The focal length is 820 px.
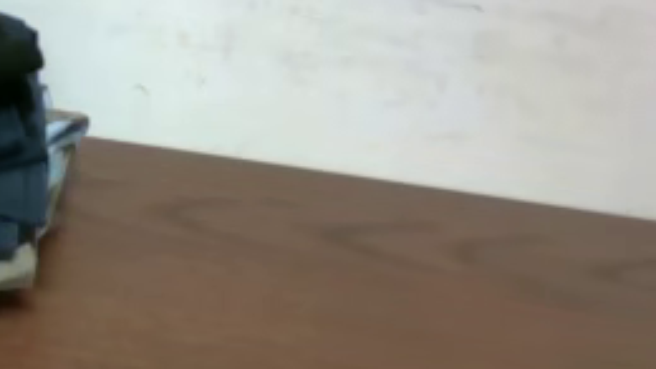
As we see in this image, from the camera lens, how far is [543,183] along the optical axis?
26.89 inches

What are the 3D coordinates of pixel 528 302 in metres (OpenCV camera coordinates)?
(0.123, 0.075, 0.545)

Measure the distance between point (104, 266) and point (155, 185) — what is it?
0.11 meters

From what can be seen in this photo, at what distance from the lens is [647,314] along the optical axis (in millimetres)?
576

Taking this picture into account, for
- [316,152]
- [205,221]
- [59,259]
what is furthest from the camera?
[316,152]

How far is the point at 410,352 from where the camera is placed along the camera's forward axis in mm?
454

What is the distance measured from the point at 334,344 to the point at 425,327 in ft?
0.22

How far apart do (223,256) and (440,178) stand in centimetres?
22.8

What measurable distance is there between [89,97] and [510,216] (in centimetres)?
33.2

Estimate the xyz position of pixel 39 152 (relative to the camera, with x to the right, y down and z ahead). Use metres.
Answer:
(-0.142, -0.016, 0.390)

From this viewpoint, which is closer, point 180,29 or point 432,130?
point 180,29

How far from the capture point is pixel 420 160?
65.0 cm

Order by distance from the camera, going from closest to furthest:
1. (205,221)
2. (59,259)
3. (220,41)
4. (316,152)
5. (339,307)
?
(59,259) → (339,307) → (205,221) → (220,41) → (316,152)

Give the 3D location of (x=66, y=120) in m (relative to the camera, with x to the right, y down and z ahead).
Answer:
(-0.156, -0.039, 0.479)

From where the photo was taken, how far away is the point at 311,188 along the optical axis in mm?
615

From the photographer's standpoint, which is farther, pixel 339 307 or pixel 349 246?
pixel 349 246

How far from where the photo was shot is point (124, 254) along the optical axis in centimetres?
46.5

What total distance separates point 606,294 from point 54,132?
0.38 metres

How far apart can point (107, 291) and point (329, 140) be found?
9.76 inches

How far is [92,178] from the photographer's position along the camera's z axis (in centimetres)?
54.0

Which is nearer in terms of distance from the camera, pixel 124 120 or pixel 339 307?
pixel 339 307

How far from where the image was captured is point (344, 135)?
628 mm

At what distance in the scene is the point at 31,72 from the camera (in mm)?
400
